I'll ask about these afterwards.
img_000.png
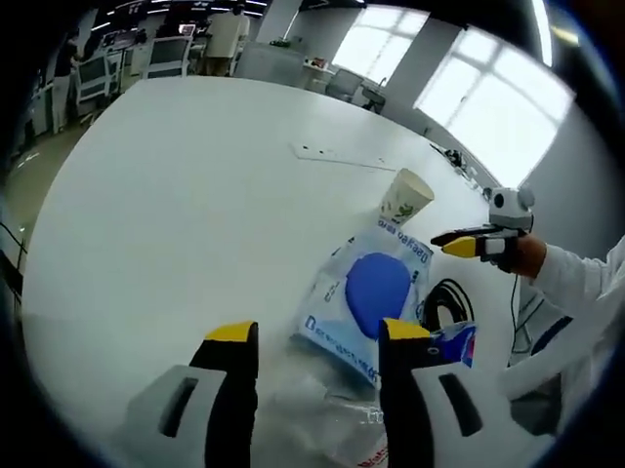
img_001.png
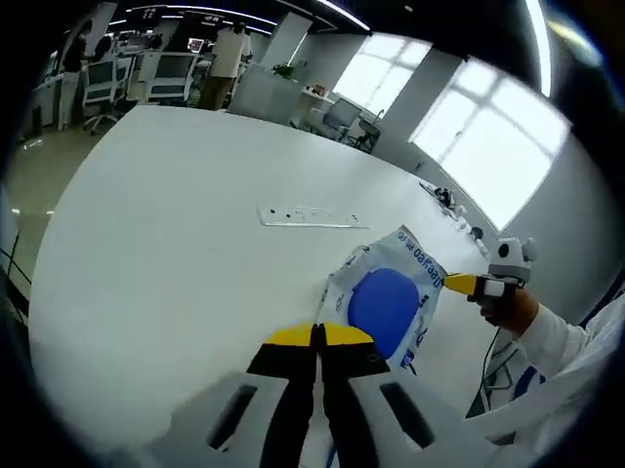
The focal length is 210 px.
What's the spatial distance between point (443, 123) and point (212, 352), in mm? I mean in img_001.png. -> 3016
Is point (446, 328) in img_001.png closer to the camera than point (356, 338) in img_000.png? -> no
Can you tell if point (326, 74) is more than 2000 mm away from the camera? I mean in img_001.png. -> yes
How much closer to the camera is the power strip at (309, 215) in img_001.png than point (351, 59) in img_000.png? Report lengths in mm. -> 2473
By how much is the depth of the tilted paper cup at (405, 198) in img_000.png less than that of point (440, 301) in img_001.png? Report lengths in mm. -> 203
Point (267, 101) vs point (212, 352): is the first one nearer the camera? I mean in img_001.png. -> no
